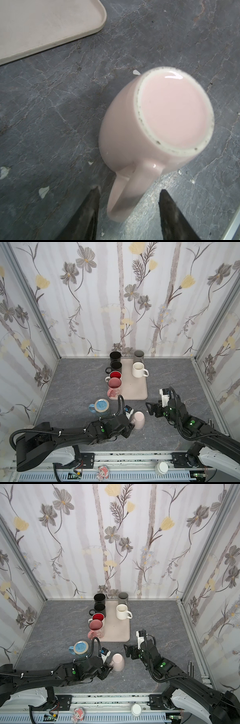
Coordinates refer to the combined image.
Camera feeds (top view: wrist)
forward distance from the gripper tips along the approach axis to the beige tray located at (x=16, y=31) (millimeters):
141
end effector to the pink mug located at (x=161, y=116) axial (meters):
0.007
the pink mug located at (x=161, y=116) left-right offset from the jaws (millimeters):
19 right
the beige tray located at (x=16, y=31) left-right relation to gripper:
left
